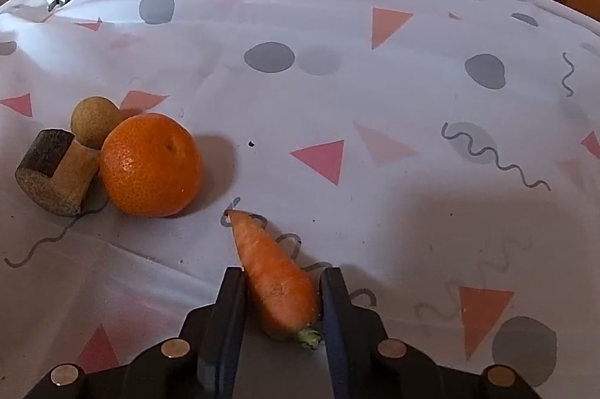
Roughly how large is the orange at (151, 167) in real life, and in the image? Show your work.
Physical size ≈ 3.8 cm
Edge pixels: (151, 113), (151, 217)
Size in pixels = 217 − 113 = 104 px
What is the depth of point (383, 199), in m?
0.148
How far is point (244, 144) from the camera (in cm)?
16.7
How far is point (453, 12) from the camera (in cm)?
25.9
